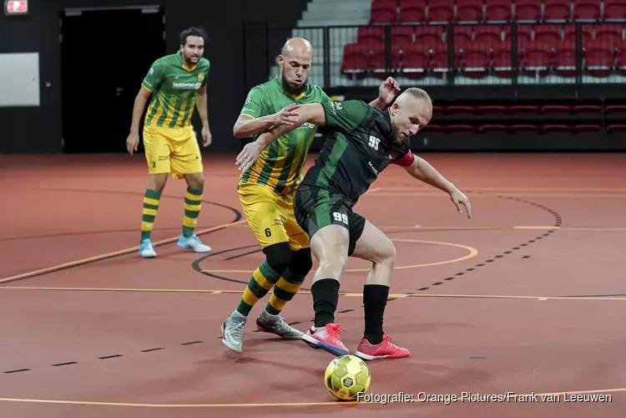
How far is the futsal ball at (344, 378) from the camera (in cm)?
514.8
